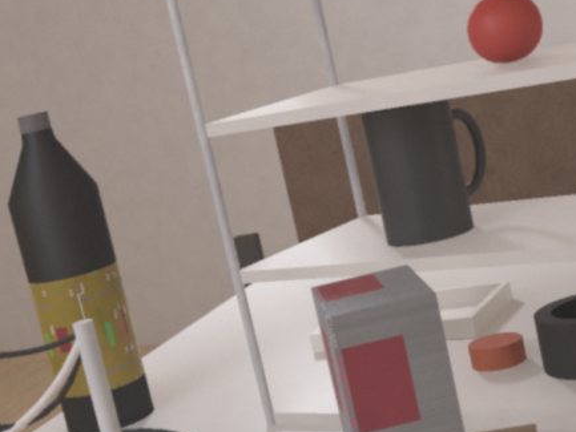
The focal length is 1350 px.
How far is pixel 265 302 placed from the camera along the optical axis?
5.729 feet

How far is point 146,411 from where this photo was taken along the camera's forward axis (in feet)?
4.35

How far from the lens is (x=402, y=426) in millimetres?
776

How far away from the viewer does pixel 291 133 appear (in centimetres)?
206.3

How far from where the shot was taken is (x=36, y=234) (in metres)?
1.28

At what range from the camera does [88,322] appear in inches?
32.04

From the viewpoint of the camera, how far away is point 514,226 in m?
1.10

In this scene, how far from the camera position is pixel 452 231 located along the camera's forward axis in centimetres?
111.7
